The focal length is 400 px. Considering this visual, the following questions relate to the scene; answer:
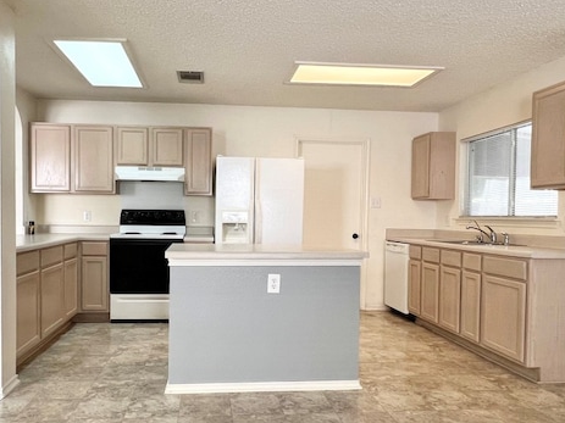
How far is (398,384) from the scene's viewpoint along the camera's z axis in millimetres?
2747

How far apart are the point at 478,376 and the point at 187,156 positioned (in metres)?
3.31

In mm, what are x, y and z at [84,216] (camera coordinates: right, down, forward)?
(-2291, 58, 4476)

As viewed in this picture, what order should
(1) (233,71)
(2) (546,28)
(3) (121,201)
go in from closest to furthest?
1. (2) (546,28)
2. (1) (233,71)
3. (3) (121,201)

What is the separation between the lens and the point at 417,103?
472 cm

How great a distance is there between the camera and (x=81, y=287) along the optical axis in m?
3.96

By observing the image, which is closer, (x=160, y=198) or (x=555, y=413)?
(x=555, y=413)

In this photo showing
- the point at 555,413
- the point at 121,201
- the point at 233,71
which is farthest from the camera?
the point at 121,201

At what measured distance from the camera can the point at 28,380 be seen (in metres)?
2.49

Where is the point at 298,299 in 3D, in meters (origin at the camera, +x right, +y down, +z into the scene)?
(0.10, 0.56, 2.58)

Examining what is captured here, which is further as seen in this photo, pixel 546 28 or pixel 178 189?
pixel 178 189

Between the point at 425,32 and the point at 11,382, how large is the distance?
359 cm

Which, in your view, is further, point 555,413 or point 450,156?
point 450,156

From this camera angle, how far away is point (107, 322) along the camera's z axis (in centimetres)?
403

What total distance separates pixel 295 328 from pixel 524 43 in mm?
2653

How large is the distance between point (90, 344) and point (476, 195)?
4.16 m

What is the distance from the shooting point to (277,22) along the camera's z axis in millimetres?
2746

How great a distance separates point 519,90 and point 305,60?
78.6 inches

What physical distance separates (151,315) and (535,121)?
3797mm

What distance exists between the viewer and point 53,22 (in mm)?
2660

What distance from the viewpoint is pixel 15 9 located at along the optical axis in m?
2.46

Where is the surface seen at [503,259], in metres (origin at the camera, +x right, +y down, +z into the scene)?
(1.61, 0.36, 3.13)

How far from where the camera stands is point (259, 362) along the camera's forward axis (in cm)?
254
